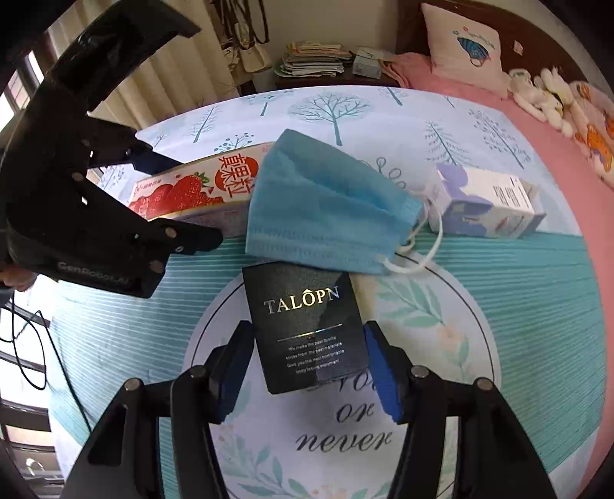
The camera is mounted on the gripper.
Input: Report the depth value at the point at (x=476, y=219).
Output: About 128 mm from the camera.
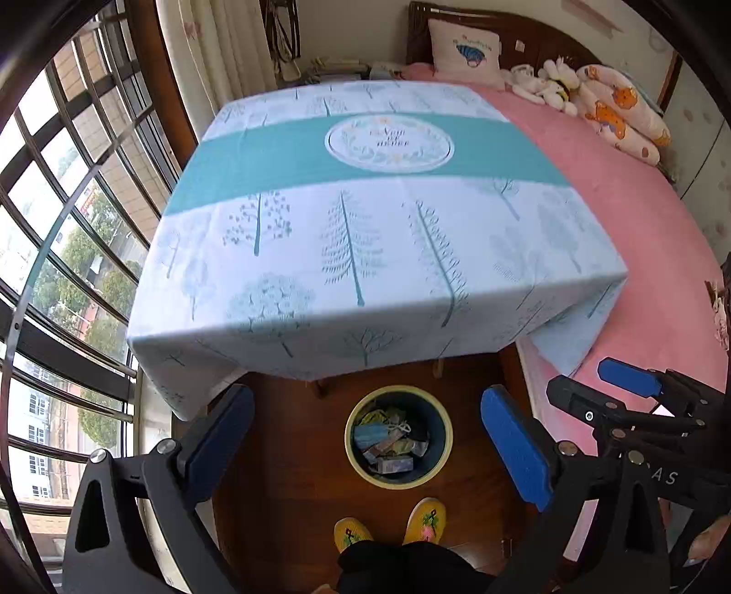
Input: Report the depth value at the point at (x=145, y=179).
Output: About 575 mm from the camera.
